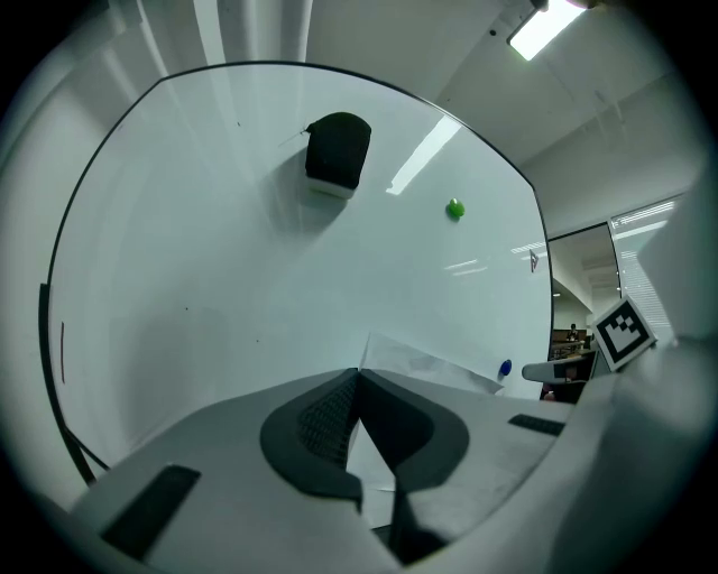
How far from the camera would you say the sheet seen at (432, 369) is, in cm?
Looks like 18.5 cm.

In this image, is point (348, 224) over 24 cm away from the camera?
No

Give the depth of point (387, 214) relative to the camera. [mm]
I'd say 191 mm.

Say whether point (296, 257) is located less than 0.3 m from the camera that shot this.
Yes

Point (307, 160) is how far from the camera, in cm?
That's 13.3 cm.

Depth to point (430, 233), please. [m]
I'd say 0.206 m.

